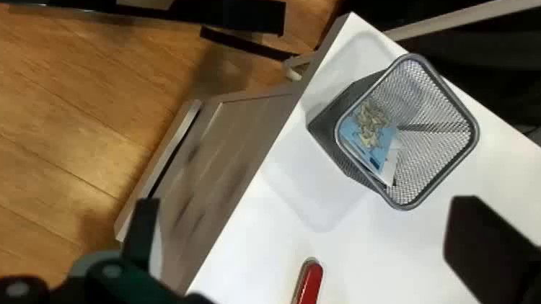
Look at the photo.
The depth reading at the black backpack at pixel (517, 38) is 103.6 centimetres.
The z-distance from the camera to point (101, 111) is 126.0 centimetres.
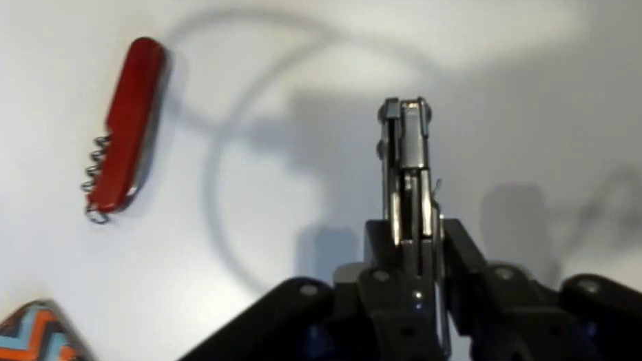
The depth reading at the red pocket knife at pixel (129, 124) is 25.5 centimetres.
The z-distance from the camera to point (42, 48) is 27.3 centimetres.
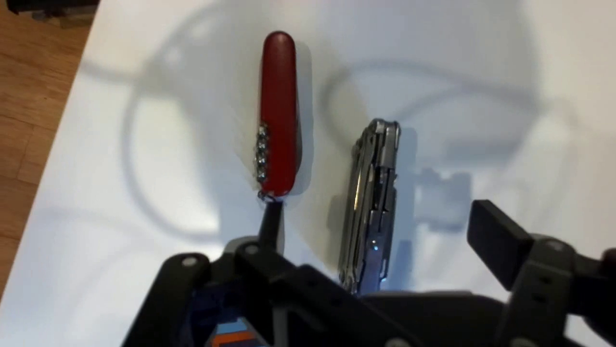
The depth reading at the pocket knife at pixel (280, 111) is 19.3 centimetres.
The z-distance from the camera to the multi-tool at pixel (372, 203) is 19.4 centimetres.
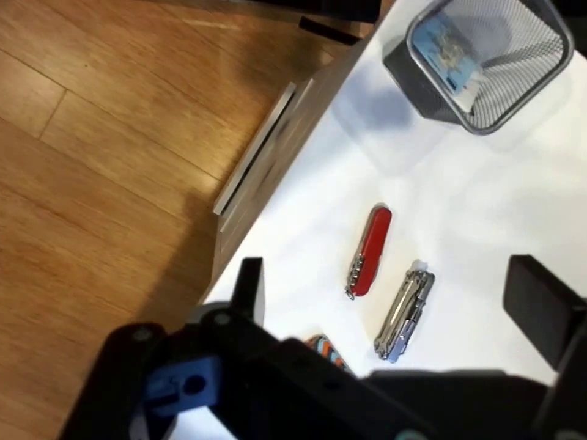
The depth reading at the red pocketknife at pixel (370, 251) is 42.2 centimetres.
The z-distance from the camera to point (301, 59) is 121.4 centimetres.
